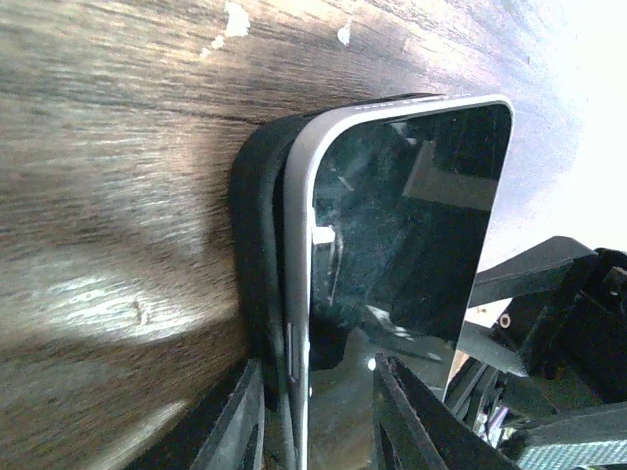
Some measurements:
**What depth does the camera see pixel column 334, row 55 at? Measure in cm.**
9.1 cm

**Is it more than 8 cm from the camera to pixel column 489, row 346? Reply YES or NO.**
YES

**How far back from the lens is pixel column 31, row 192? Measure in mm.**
51 mm

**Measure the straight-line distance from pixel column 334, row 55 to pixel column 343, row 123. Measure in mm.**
32 mm

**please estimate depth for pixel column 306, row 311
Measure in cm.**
8.0 cm

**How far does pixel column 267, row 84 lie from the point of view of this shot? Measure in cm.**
7.8 cm

